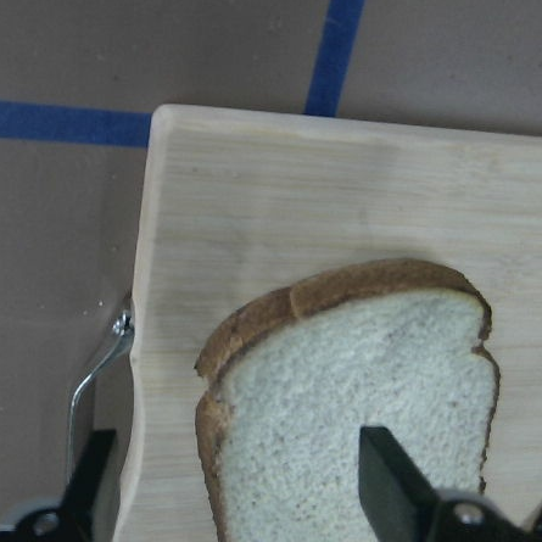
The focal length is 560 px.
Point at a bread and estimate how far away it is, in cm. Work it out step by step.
Position in the image: (375, 341)
Endpoints: (196, 422), (497, 385)
Apparent span = sqrt((497 - 196)^2 + (422 - 385)^2) = 303 px
Real span: about 10.4 cm
Depth = focal length * real span / apparent span = 560 * 10.4 / 303 = 19.2 cm
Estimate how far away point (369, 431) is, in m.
0.154
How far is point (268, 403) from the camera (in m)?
0.179
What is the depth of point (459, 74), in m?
0.165
